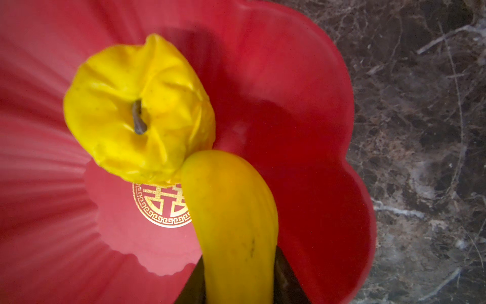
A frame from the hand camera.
**Question:** With respect to the red bowl at pixel x=85, y=249, where is the bumpy yellow fruit at pixel x=147, y=73 in depth from the camera: farther or closer?
**Answer:** closer

**Question:** Quick check: is the bumpy yellow fruit at pixel x=147, y=73 narrow enough for fingers that open to 13 centimeters? (yes/no)
**Answer:** yes

**Question:** Which way sideways should the bumpy yellow fruit at pixel x=147, y=73 move so that it sits halfway across the photo horizontally?
**Answer:** right

**Question:** Toward the bumpy yellow fruit at pixel x=147, y=73 in the image: is the red bowl at pixel x=85, y=249 moved up or down?
**Answer:** up

**Question:** The camera is staying still. Which way should the red bowl at pixel x=85, y=249 move so it's centred from side to side in the photo?
**Answer:** right

